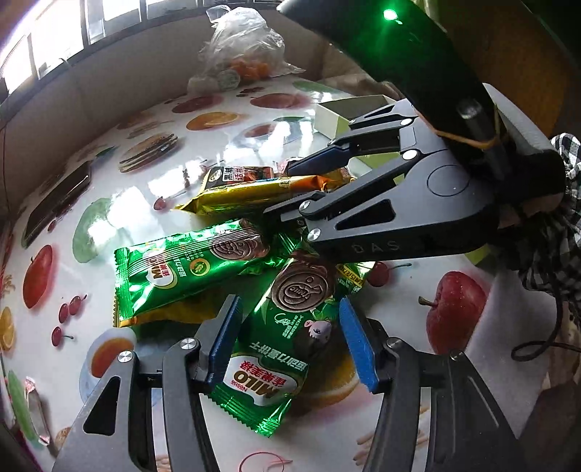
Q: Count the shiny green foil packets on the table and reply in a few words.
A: Two green packets
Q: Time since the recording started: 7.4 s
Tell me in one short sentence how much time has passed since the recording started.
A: 7.4 s have passed since the recording started.
Q: I want the one farther from the camera, point x=269, y=139 or point x=470, y=322.
A: Point x=269, y=139.
Q: Okay, how far behind the green foil Milo biscuit packet at x=276, y=349 does point x=114, y=212 sit (centimetres)?
A: Around 7.3cm.
Q: Let me check the distance from point x=387, y=192 to the green foil Milo biscuit packet at x=276, y=349. Give it in centimetres.
A: Around 9.2cm.
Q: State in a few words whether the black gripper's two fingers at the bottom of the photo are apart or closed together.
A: Apart, with a gap between
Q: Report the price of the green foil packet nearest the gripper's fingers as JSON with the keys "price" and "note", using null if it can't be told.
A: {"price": null, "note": "The price can't be told from the photo."}
